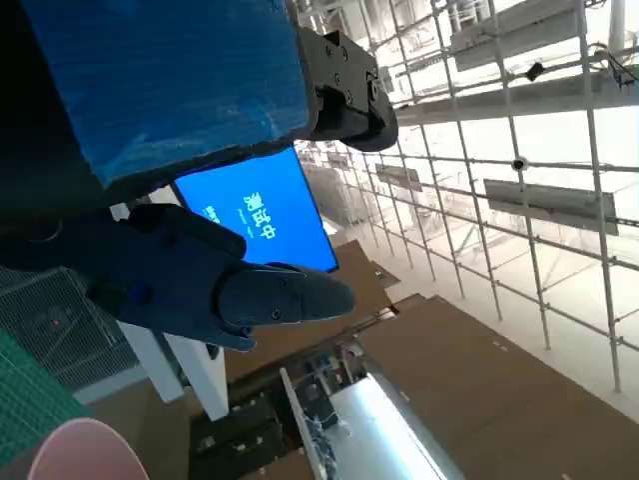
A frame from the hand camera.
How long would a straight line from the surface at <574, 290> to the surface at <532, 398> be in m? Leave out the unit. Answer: 1.21
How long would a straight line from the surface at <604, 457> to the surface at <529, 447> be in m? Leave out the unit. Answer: 0.37
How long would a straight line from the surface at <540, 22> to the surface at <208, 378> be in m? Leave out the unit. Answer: 2.91
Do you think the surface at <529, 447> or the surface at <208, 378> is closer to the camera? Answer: surface at <208, 378>
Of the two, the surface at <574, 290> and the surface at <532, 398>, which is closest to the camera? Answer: surface at <532, 398>
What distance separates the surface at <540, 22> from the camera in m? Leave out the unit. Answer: 2.53
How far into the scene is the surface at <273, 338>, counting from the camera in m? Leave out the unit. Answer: 2.93
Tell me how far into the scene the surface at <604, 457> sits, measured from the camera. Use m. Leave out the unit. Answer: 2.19
